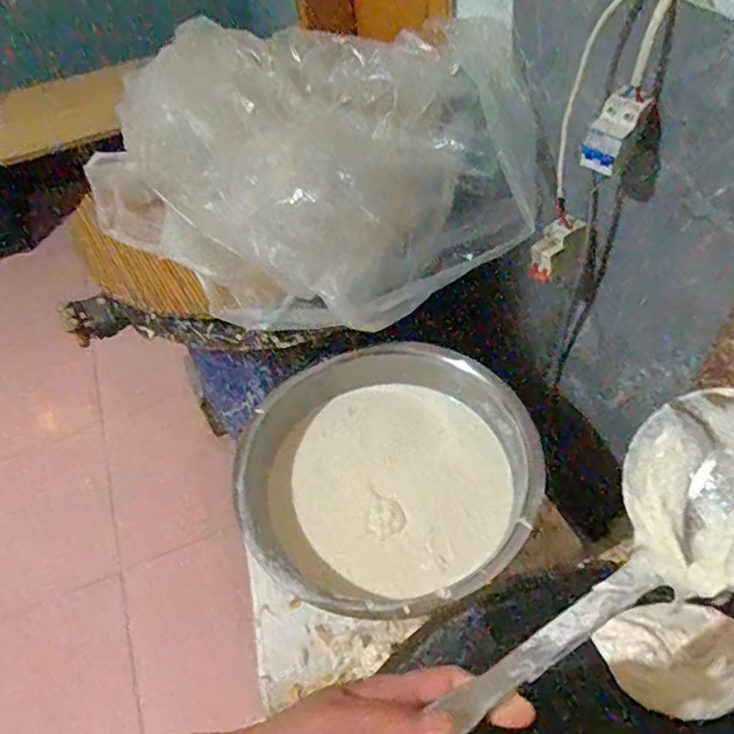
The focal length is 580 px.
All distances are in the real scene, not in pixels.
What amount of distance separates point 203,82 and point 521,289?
0.532 metres

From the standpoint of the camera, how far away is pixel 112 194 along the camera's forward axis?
0.839m

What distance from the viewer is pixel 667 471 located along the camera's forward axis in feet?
1.175

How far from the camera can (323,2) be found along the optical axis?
0.768 m

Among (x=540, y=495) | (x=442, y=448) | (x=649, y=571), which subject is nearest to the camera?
(x=649, y=571)

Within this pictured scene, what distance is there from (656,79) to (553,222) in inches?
8.01

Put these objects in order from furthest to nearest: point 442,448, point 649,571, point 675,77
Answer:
point 442,448, point 675,77, point 649,571

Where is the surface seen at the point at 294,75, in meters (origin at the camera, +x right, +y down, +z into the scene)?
(-0.111, -0.444, 0.890)

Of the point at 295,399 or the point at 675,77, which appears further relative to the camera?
the point at 295,399

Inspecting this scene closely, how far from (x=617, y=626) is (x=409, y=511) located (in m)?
0.349

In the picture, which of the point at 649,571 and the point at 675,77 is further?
the point at 675,77

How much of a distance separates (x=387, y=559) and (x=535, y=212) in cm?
47.6

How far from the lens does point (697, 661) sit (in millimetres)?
437

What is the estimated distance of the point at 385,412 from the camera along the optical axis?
83.9 cm

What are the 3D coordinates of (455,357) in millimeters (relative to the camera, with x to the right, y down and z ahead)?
(125, -13, 821)

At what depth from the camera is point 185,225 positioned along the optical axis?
80.3 centimetres

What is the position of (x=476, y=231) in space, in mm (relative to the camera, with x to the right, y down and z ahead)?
(141, -175, 756)

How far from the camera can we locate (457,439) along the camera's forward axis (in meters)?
0.811

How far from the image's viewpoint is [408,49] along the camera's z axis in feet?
2.718

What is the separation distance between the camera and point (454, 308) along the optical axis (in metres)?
0.788

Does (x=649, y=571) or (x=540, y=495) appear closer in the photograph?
(x=649, y=571)

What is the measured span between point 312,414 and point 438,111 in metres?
0.463

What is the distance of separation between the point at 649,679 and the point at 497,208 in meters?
0.535
